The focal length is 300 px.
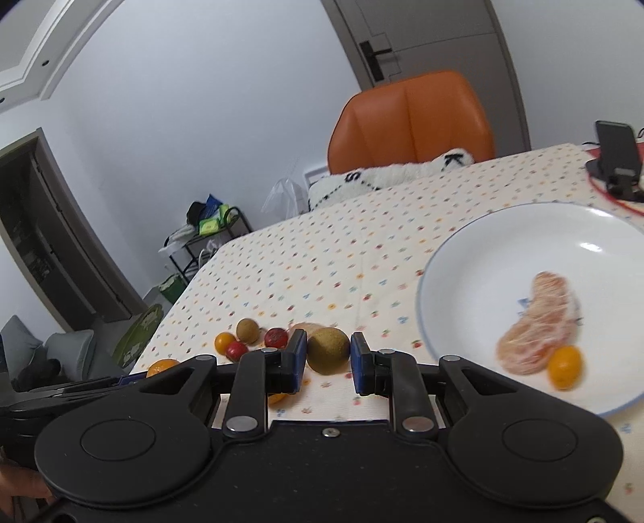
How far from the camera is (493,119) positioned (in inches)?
53.38

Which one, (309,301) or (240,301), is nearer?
(309,301)

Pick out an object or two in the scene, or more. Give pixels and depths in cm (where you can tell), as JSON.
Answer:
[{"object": "small orange fruit", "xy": [566, 366], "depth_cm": 12.3}, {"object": "white plate", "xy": [482, 249], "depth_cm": 23.4}, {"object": "brown-green round fruit", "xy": [328, 349], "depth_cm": 12.6}, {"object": "peeled segment", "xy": [541, 321], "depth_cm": 15.6}, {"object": "phone stand", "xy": [616, 159]}]

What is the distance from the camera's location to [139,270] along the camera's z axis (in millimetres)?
2397

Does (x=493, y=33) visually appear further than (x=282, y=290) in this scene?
Yes

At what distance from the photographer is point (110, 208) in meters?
2.047

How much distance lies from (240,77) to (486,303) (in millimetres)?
1764

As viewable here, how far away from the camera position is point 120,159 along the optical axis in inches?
69.95

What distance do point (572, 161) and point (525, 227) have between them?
25.5cm

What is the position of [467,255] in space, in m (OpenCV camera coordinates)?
(0.113, -0.009, 0.233)

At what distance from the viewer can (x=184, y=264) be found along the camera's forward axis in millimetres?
2089

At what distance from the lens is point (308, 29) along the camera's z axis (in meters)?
1.233

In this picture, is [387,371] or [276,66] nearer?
[387,371]

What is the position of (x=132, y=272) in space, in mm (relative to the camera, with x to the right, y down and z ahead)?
(-1846, 55, 2346)

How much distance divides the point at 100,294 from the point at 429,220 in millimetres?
3133

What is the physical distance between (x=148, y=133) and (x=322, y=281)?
2.040 meters

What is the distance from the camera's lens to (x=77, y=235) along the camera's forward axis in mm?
1966

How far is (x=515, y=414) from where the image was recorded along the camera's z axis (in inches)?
2.08
